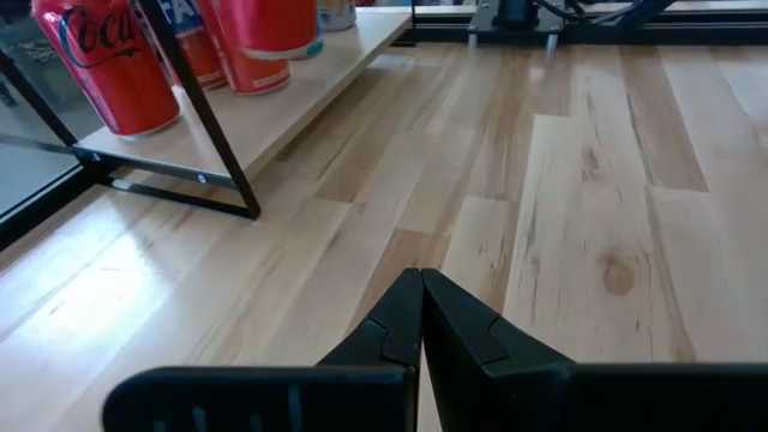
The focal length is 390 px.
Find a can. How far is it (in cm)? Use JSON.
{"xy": [91, 30], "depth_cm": 29.5}
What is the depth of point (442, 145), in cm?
37.9
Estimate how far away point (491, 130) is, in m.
0.392
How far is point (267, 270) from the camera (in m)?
0.283
